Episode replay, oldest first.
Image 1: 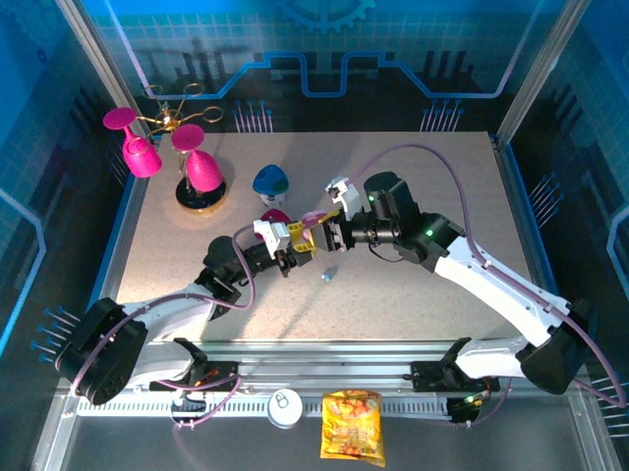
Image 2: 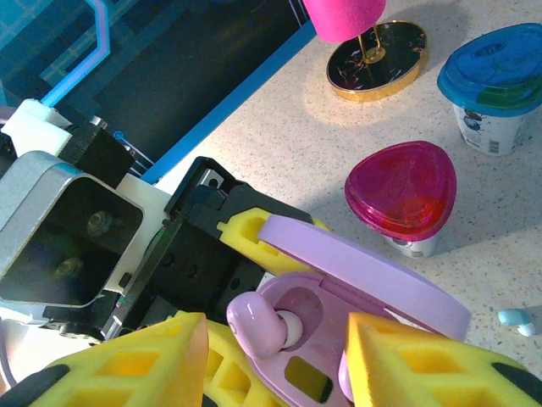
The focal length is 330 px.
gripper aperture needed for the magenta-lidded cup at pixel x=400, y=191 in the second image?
Approx. 3.6 in
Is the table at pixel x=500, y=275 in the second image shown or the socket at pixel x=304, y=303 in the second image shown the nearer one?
The socket
